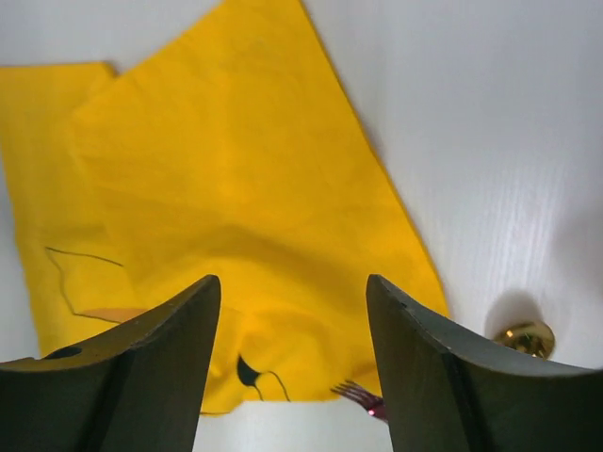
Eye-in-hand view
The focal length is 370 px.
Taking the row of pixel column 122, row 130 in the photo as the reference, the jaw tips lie below it.
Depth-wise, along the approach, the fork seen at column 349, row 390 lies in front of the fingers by 0.026 m.
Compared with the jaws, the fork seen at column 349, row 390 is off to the right.
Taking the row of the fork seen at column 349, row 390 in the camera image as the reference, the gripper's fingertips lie above it.
